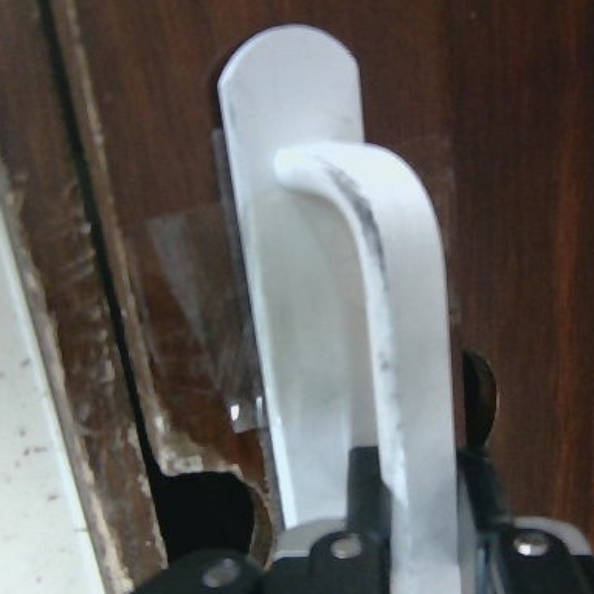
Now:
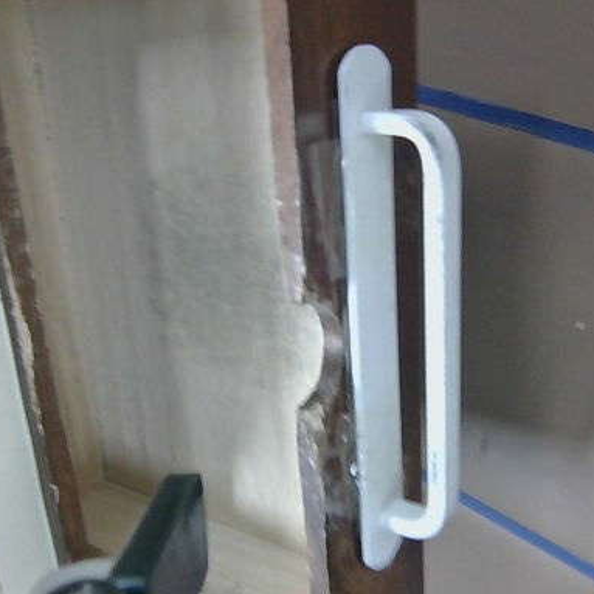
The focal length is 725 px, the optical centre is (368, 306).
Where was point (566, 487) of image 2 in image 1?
out of view
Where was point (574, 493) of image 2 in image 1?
out of view
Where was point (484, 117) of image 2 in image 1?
out of view
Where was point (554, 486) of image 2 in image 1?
out of view
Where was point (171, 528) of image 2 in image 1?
on the gripper
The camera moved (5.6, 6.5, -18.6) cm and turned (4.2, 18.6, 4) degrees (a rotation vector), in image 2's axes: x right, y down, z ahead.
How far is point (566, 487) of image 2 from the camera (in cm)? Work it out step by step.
In image 1: out of view, so can't triangulate
Depth by eye: about 41.4 cm
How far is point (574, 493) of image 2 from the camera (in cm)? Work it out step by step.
In image 1: out of view, so can't triangulate
Depth by eye: about 41.2 cm
